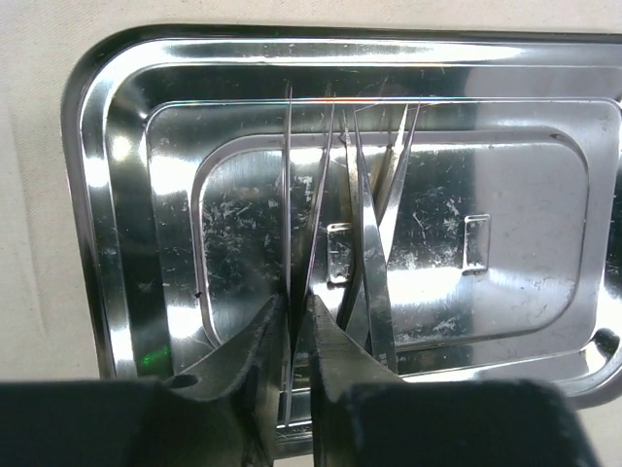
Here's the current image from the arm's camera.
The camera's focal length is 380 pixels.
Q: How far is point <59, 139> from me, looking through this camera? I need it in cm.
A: 12.7 cm or so.
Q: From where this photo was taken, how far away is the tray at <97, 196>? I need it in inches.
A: I'd estimate 5.2 in.
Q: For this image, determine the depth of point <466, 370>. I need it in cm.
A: Depth: 17.2 cm.
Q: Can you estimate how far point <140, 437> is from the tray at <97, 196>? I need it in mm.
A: approx 121 mm
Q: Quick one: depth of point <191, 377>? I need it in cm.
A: Around 7.4 cm.
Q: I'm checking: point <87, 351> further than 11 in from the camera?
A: no
